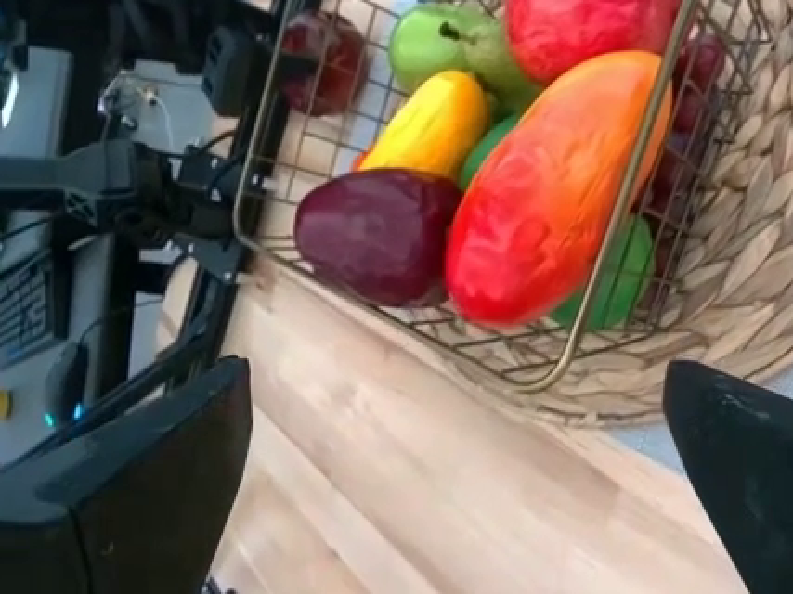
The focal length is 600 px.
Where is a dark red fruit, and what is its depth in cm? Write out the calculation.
Position in the image: (324, 39)
Edge pixels: (324, 12), (324, 114)
Size in pixels = 114 − 12 = 102 px
Physical size ≈ 8.6 cm
Distance from the camera = focal length × physical size / size in pixels = 600 × 8.6 / 102 = 50.6 cm
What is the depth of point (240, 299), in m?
0.671
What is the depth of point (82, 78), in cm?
85.4
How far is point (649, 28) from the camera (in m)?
0.234
